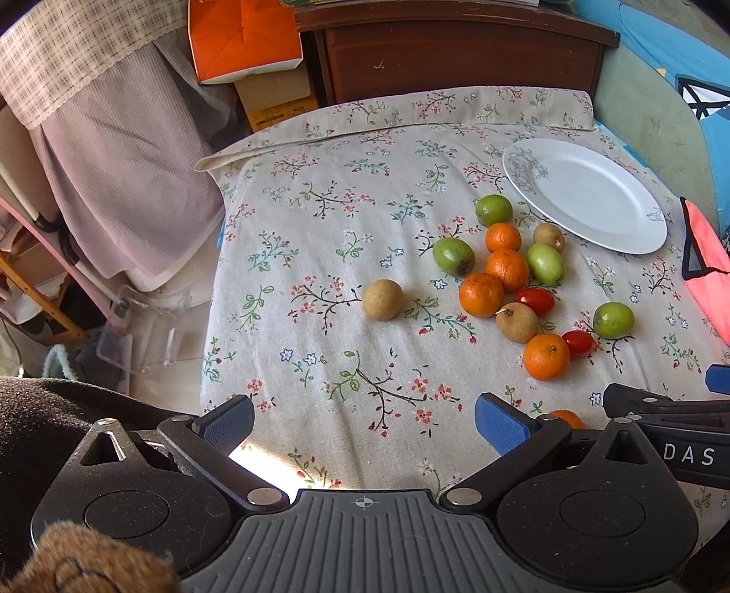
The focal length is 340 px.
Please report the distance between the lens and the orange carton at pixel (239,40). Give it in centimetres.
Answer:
It's 35.4 centimetres away.
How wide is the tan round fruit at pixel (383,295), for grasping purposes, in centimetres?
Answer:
2.8 centimetres wide.
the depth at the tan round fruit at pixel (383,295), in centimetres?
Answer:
It's 22.6 centimetres away.
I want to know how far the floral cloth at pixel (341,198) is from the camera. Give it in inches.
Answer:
Depth: 12.6 inches.
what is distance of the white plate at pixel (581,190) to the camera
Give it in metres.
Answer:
About 0.299 metres from the camera.
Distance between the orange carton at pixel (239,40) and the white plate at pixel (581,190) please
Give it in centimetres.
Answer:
That's roughly 50.4 centimetres.
